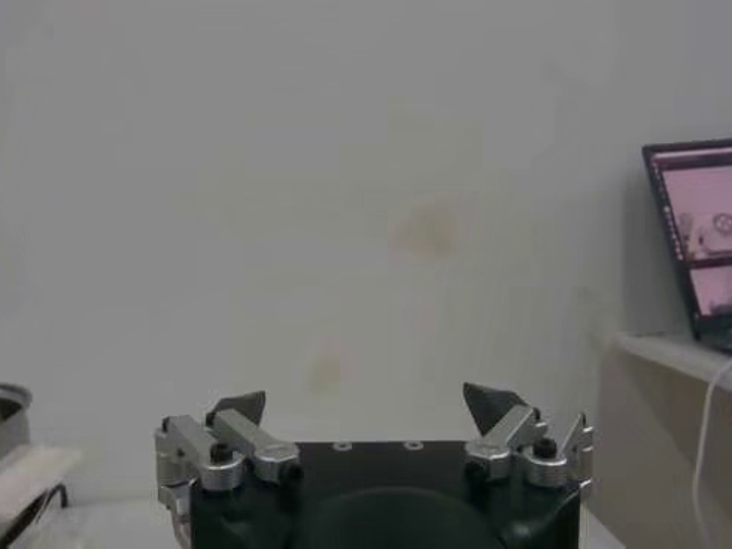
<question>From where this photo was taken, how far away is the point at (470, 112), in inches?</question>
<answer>25.4 inches</answer>
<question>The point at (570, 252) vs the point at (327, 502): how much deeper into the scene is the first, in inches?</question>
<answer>21.1 inches</answer>
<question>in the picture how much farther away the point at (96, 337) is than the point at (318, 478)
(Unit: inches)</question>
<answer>18.4 inches</answer>
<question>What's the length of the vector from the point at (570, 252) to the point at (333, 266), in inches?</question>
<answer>12.5 inches</answer>
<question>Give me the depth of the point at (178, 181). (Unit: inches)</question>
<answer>24.2 inches</answer>
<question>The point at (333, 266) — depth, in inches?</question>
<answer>25.2 inches</answer>
